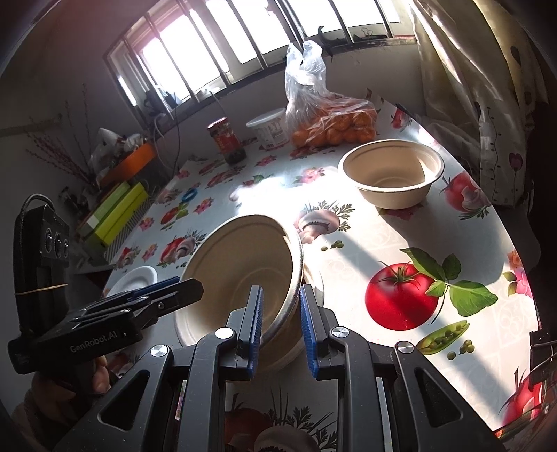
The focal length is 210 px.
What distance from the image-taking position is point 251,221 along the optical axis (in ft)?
0.61

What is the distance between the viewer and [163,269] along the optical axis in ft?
1.16

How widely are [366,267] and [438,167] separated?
13.9 cm

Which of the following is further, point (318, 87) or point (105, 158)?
point (105, 158)

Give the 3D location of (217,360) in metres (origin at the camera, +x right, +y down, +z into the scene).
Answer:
(-0.021, 0.044, 0.065)

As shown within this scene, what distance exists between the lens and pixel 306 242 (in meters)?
0.26

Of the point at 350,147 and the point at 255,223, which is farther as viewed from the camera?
the point at 350,147

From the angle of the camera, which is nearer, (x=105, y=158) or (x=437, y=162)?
(x=437, y=162)

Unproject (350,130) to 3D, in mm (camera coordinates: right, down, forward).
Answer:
(144, -214, 377)

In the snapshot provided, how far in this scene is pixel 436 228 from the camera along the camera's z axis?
0.19 m

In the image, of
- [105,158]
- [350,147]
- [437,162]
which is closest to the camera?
[437,162]

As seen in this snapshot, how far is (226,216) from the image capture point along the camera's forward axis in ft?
1.26

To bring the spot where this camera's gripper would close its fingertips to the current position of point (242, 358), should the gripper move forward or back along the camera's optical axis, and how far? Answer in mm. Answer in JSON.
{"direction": "back", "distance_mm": 60}

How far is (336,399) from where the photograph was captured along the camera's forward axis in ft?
0.41

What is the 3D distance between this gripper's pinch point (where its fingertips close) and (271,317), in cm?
5.6

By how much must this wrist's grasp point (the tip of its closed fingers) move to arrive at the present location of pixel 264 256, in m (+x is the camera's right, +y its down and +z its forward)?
(-0.014, -0.019, 0.064)

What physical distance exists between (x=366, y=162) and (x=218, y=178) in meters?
0.41

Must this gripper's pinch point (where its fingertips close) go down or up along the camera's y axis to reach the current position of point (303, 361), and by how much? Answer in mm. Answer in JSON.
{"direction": "down", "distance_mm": 69}

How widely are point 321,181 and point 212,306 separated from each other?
252 millimetres

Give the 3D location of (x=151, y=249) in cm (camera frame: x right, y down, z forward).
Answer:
(-29.5, 3.0, 43.6)

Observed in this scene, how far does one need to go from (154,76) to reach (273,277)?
3.103 ft

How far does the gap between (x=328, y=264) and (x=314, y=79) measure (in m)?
0.31

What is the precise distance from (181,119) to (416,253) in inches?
33.33

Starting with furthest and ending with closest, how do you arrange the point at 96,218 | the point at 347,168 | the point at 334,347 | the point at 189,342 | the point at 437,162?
1. the point at 96,218
2. the point at 347,168
3. the point at 437,162
4. the point at 189,342
5. the point at 334,347

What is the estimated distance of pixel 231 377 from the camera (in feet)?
0.21

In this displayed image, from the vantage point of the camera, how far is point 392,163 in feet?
0.84

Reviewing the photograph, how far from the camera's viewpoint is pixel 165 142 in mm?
732
